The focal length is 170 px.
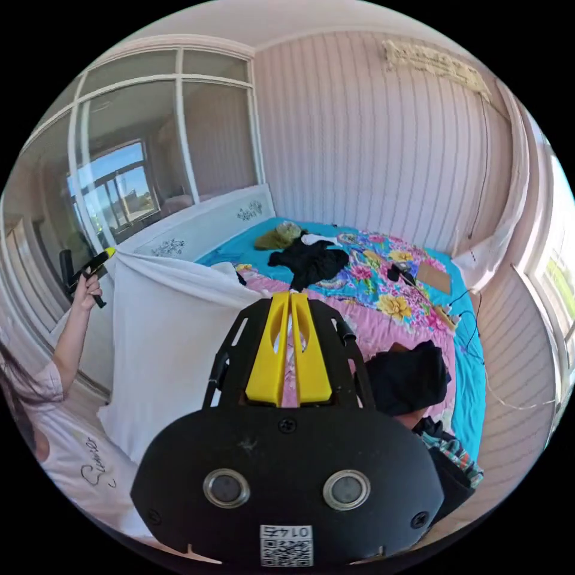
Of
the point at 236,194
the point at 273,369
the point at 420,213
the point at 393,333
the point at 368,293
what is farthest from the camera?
the point at 236,194

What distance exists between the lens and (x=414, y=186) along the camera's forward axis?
40.12 inches

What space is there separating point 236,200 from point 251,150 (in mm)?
663

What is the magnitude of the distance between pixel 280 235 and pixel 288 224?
143 mm

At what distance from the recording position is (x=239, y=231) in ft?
5.19

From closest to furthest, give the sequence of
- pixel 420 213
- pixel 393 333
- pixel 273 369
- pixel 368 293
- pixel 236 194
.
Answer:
1. pixel 273 369
2. pixel 393 333
3. pixel 368 293
4. pixel 420 213
5. pixel 236 194

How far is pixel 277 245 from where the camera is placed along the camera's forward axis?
133.8cm

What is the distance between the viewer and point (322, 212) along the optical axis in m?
1.63

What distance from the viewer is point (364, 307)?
0.81m

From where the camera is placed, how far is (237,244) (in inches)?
57.04

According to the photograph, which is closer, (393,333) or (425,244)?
(393,333)

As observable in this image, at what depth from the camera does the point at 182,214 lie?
109.5cm

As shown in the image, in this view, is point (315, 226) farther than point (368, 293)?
Yes

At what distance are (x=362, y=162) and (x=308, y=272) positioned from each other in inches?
44.83

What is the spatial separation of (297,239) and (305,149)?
0.95 metres

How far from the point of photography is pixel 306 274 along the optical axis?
3.370ft

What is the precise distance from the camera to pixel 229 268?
103.2cm

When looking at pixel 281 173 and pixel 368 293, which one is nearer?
pixel 368 293

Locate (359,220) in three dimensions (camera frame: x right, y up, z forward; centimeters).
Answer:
(68.1, 72.7, 148.0)

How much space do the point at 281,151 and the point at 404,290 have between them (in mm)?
1712

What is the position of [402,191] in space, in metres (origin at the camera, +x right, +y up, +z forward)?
(0.973, 0.884, 1.106)

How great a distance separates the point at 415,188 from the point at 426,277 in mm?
783

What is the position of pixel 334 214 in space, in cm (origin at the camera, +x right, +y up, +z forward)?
(45.2, 81.7, 157.3)
